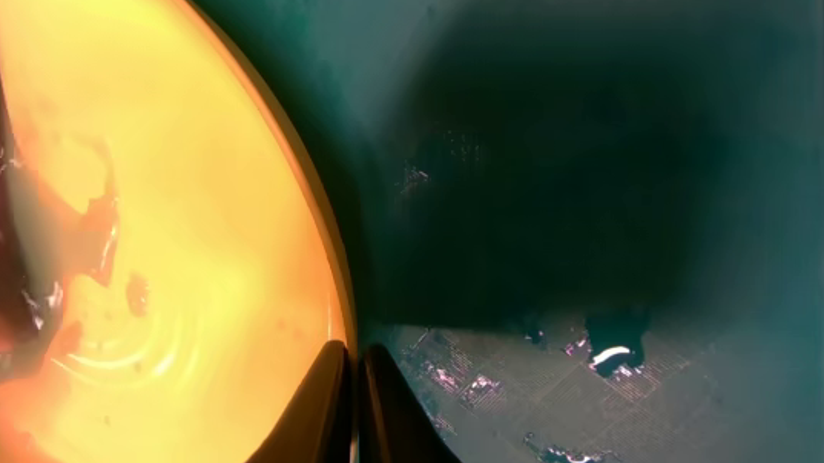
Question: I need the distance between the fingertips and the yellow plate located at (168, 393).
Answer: 74 millimetres.

